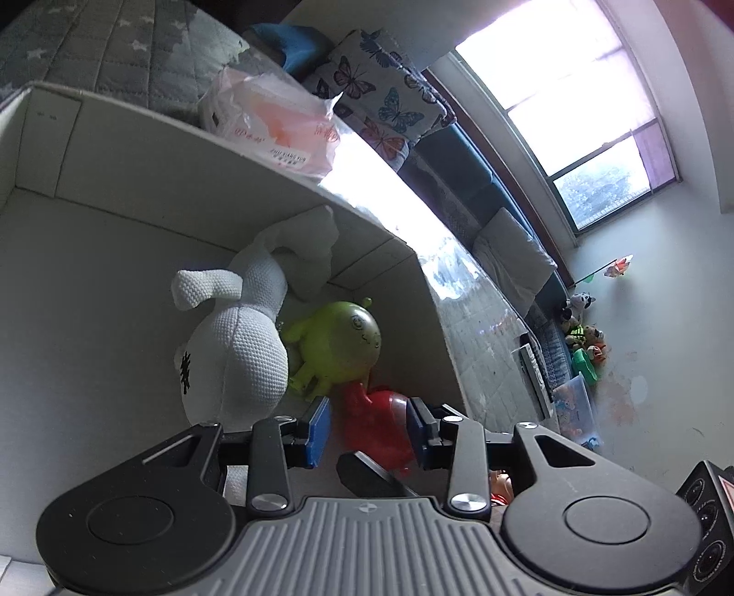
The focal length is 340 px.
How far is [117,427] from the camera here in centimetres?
11.2

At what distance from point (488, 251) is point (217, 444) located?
199.5 centimetres

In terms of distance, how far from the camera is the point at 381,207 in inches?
16.57

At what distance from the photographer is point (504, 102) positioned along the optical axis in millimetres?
2066

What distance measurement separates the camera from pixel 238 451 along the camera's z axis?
89 millimetres

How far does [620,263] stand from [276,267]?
277.6cm

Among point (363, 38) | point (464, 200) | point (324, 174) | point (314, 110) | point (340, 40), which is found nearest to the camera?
point (314, 110)

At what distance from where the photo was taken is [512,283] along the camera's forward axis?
193.2 centimetres

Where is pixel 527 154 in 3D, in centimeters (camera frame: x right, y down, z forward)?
(122.6, -130.0, 220.6)

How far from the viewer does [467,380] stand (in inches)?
15.31

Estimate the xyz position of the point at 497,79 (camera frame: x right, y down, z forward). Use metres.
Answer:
(0.965, -1.817, 1.937)

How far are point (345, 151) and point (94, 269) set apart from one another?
37.2 centimetres

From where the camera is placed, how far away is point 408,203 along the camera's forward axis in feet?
1.644

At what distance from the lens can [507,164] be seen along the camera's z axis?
225.2cm

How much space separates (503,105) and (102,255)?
2.794m

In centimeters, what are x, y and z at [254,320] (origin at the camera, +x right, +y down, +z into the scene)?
(-4.8, -0.1, 13.9)

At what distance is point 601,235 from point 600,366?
1299mm

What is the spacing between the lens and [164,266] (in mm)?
162

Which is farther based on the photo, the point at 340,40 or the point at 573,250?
the point at 573,250

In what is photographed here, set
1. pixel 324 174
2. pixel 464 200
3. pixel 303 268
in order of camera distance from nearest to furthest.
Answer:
pixel 303 268 → pixel 324 174 → pixel 464 200

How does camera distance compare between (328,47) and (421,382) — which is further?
(328,47)

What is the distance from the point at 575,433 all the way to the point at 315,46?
2.321 metres

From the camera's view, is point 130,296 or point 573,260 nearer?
point 130,296
